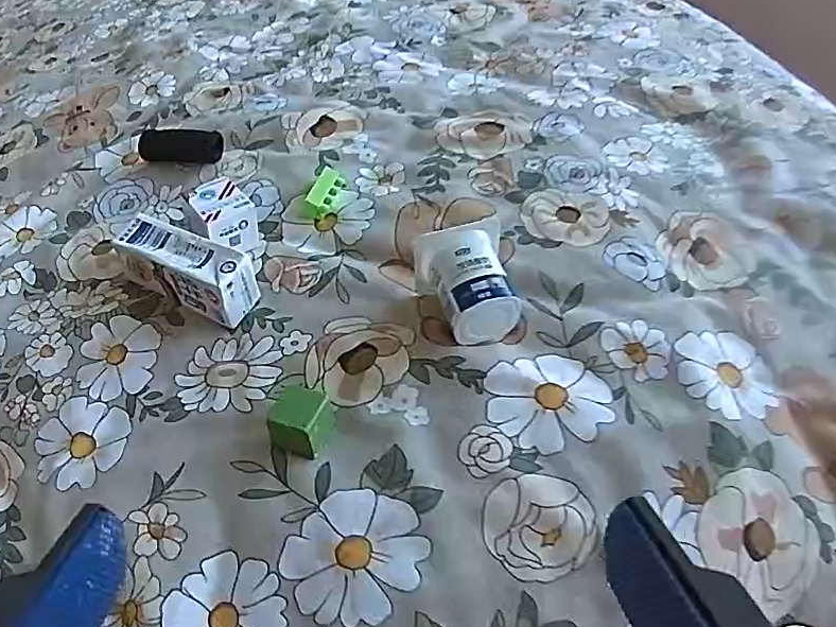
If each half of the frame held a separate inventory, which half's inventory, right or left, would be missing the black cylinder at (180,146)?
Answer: right
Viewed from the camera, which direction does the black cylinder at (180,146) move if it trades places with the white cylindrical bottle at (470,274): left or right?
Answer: right
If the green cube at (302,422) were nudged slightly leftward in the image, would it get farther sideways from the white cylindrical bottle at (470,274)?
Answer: yes
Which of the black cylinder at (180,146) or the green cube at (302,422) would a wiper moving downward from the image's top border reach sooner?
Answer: the black cylinder
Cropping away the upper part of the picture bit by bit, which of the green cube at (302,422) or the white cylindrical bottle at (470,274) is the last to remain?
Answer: the green cube
